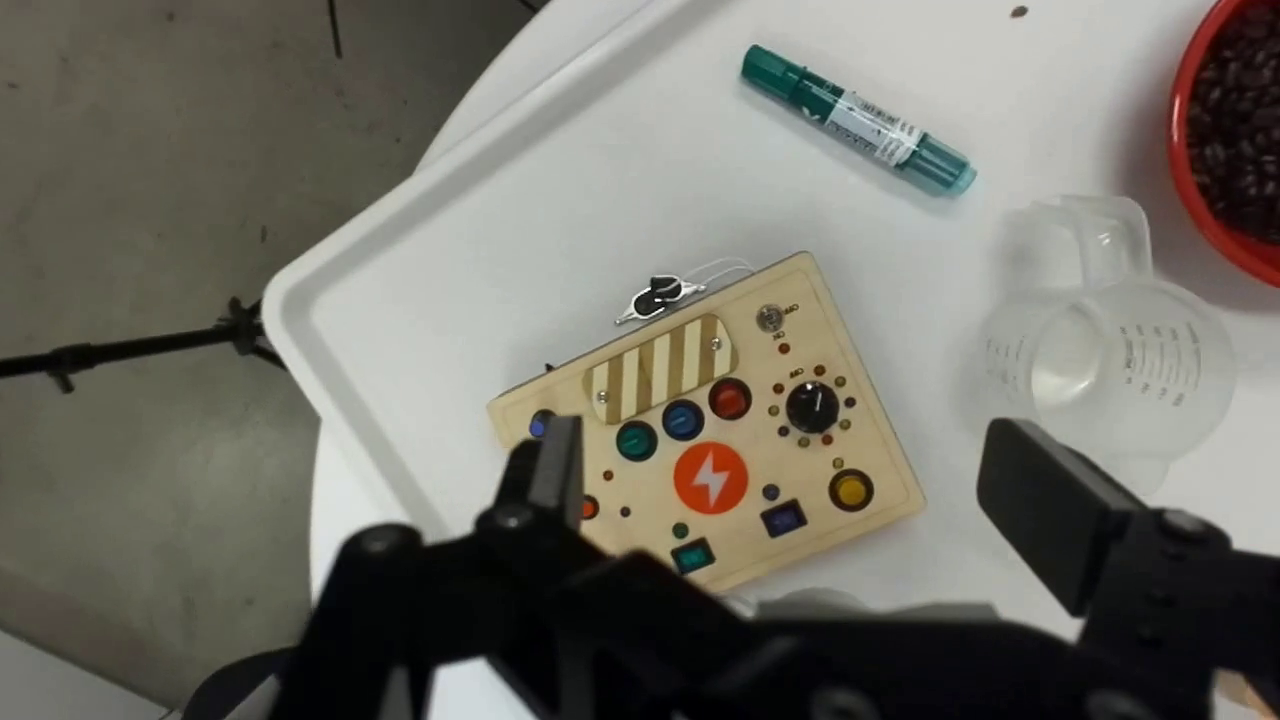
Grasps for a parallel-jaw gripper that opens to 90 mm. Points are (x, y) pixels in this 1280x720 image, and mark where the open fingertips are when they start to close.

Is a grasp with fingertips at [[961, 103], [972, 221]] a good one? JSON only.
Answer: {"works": false, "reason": "slips"}

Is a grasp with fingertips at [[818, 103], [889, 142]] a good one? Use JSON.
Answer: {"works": false, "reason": "too_narrow"}

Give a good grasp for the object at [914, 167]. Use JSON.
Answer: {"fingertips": [[831, 159], [875, 85]]}

